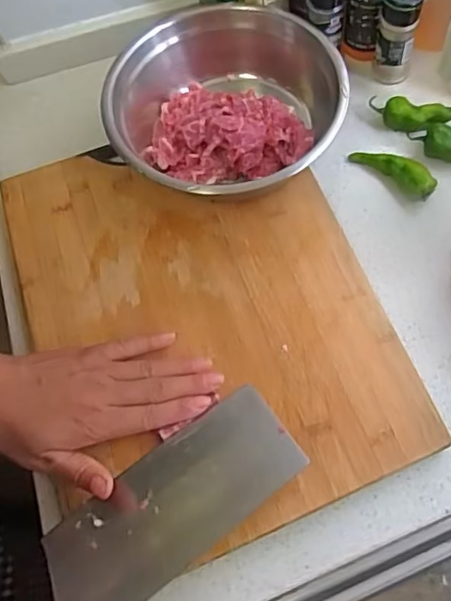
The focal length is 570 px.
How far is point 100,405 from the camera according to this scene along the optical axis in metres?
0.440

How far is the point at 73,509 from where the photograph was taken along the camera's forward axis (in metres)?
0.440

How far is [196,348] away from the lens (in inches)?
18.90

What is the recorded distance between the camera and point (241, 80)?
1.880 ft

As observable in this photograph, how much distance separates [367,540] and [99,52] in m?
0.547

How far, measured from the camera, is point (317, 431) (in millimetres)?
444

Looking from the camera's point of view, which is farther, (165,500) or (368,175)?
(368,175)

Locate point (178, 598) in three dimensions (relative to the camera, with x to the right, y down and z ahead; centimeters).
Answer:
(-2.9, 20.7, 43.5)

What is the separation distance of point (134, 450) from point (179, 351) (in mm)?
81

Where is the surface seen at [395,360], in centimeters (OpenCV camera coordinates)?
(13.8, 4.7, 44.9)

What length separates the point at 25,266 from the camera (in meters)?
0.529

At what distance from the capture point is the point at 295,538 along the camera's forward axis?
43.9 centimetres

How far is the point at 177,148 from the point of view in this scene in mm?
519

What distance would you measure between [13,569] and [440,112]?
62.3cm

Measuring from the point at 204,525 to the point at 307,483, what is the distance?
3.07 inches

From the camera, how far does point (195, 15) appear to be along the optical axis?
1.742ft

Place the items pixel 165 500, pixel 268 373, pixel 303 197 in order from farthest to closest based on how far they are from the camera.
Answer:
1. pixel 303 197
2. pixel 268 373
3. pixel 165 500

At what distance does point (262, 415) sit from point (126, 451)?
4.22 inches

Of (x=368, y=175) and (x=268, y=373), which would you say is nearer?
(x=268, y=373)

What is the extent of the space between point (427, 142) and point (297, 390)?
10.56 inches

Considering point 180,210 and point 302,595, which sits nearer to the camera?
point 302,595

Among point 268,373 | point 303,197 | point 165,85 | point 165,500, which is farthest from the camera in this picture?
point 165,85

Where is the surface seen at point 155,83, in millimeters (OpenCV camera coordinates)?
(-68, -218, 557)
